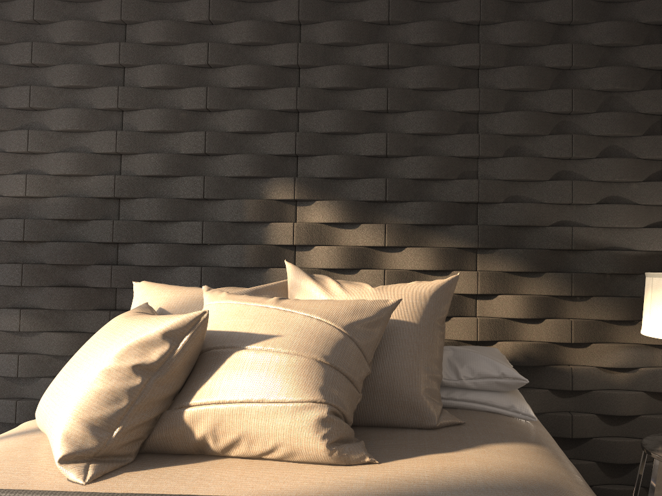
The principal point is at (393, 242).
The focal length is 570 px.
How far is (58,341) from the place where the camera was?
2483mm

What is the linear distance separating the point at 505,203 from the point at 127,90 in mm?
1747

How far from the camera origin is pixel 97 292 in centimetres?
252

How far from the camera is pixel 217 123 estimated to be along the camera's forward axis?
254cm

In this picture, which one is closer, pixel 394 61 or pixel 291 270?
pixel 291 270

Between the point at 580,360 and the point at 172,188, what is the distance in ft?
6.36

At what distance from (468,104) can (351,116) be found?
0.51 metres

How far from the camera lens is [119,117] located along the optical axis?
101 inches

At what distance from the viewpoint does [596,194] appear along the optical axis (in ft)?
8.05

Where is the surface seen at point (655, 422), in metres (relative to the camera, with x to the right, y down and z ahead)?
(1.10, 0.76, 2.39)

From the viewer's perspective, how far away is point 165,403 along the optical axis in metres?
1.45

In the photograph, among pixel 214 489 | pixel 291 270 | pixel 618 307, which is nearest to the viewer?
pixel 214 489

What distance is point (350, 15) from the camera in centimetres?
254

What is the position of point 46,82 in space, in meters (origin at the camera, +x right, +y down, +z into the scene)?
(-1.57, -0.72, 2.58)

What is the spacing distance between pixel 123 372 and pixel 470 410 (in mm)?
1120

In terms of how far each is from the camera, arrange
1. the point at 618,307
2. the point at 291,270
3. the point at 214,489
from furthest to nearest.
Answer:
1. the point at 618,307
2. the point at 291,270
3. the point at 214,489

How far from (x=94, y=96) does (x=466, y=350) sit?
1.98 metres

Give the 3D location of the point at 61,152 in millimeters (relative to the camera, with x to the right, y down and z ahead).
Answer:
(-1473, -398, 2526)

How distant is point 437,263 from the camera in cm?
244

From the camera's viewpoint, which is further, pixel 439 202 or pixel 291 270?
pixel 439 202

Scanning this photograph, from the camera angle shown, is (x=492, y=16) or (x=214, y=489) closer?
(x=214, y=489)

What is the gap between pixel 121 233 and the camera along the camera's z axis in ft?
8.20

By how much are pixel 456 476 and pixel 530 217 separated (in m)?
1.36
